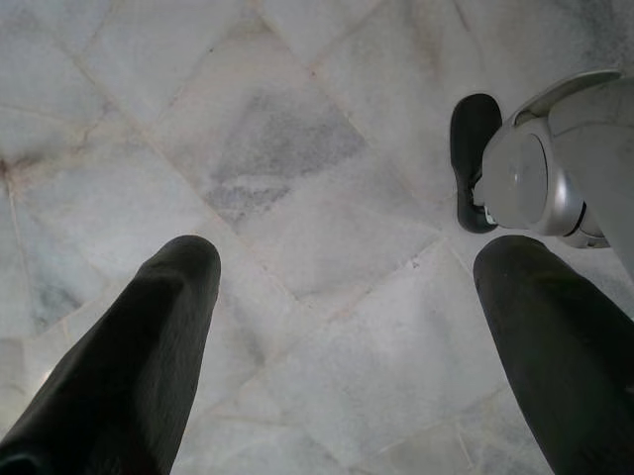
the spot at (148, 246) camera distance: 63.4 cm
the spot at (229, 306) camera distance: 64.5 cm
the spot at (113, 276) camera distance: 65.3 cm
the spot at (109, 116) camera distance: 59.2 cm
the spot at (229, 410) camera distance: 68.7 cm
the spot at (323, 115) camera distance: 56.4 cm
